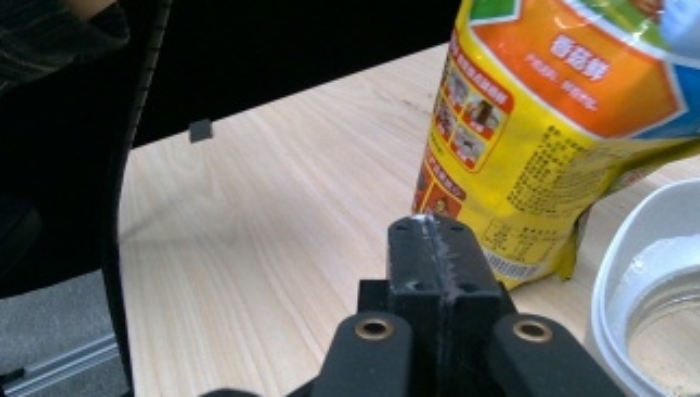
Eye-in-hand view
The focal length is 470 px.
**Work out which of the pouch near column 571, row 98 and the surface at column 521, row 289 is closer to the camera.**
The pouch near column 571, row 98.

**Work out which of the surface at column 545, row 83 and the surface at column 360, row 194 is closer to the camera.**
The surface at column 545, row 83.

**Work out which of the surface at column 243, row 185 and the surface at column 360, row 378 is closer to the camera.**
The surface at column 360, row 378.

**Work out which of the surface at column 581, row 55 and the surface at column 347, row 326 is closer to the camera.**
The surface at column 347, row 326.

